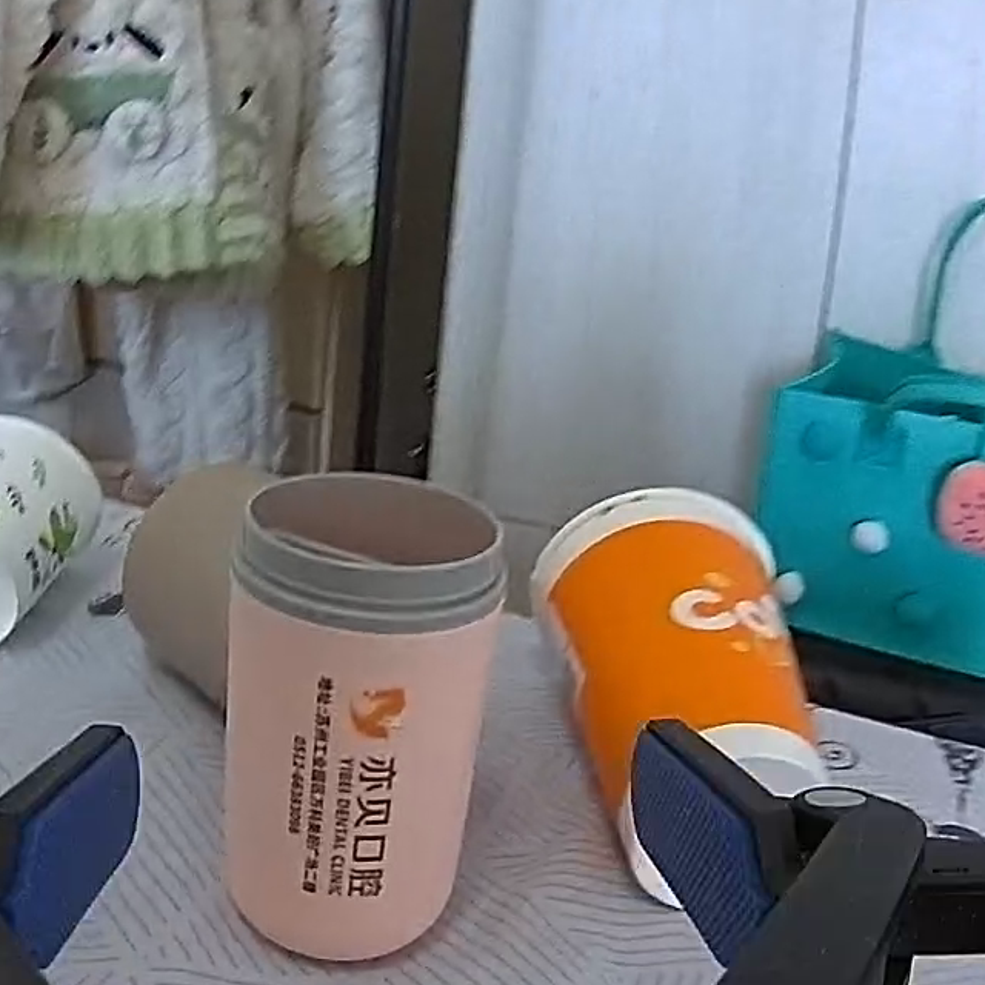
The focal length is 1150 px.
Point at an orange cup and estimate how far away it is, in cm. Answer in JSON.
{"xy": [661, 613], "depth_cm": 34.7}
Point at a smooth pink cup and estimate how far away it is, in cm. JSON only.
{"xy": [362, 585], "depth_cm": 23.7}
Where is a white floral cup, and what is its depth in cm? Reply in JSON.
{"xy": [11, 502], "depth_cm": 41.8}
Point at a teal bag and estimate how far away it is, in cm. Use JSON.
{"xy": [944, 516], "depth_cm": 77.0}
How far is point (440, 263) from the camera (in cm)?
124.4
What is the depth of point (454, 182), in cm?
110.6
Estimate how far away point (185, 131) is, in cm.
83.3
